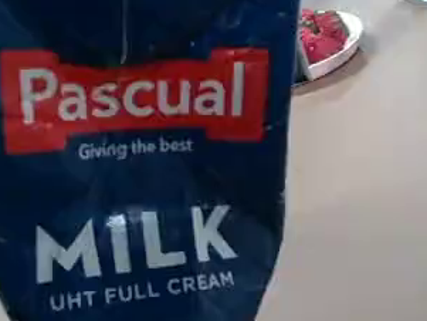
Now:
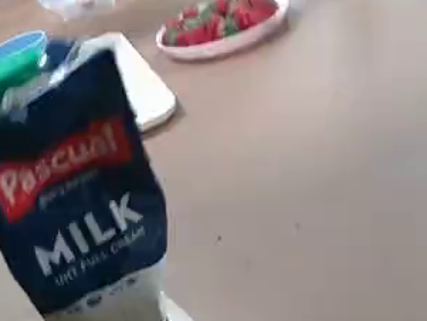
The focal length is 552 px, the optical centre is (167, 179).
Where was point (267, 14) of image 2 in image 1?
[337, 43]
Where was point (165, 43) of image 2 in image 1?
hidden
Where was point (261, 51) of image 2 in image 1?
[331, 88]
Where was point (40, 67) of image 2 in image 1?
moved
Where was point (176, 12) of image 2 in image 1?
hidden
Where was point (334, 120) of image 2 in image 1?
out of view
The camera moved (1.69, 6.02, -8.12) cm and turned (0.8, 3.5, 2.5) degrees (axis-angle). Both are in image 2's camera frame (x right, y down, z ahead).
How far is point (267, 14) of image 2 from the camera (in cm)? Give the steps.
In image 1: (337, 43)
Lens distortion: small
Without the rotation = (337, 43) rotated by (-0.8, -3.5, -2.5) degrees = (294, 47)
Shift in y = 47 - 14 = 33 px
Pixels from centre = 47 - 179 = -132 px
Depth = (focal length * move down - pixels from centre * move ahead) / shift = (552 * 6.02 - (-132) * (-8.12)) / 33 = (3323.04 - 1071.84) / 33 = 2251.2 / 33 = 68.2 cm
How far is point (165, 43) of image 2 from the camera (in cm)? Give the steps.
In image 1: hidden, so can't triangulate
Estimated depth ≈ 74.4 cm
